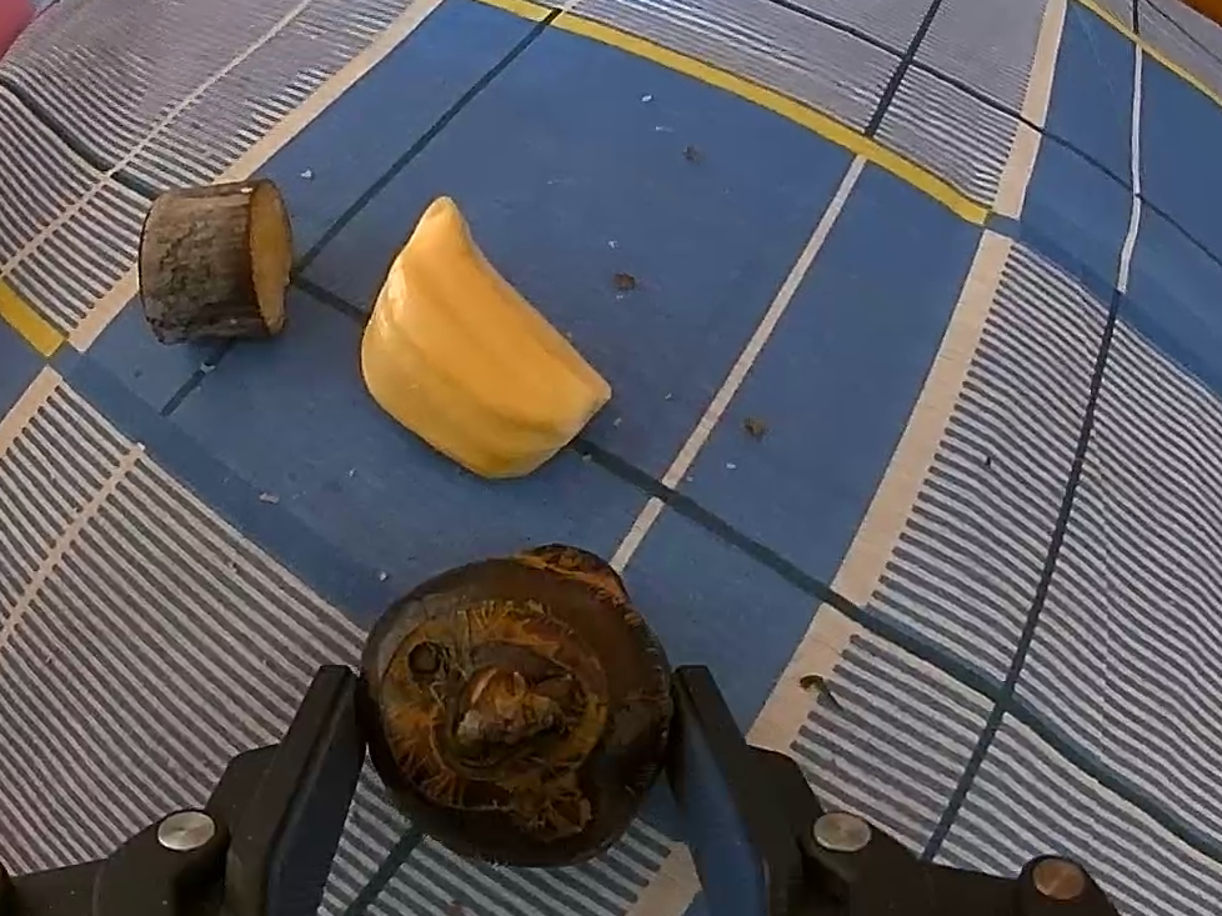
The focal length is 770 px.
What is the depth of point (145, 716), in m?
0.130
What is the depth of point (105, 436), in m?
0.154
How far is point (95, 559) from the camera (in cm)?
14.3
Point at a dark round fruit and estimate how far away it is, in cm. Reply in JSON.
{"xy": [516, 707], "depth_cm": 9.8}
